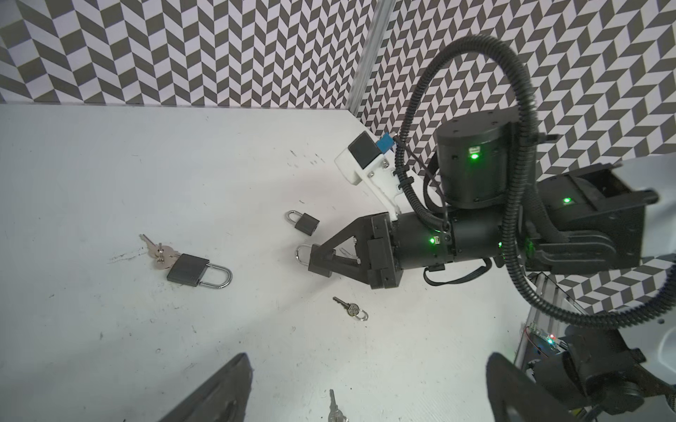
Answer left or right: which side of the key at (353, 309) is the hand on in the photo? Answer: Right.
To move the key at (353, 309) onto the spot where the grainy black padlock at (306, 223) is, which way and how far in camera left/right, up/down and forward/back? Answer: 7.7 centimetres to the left, 11.2 centimetres up, 5.5 centimetres forward.
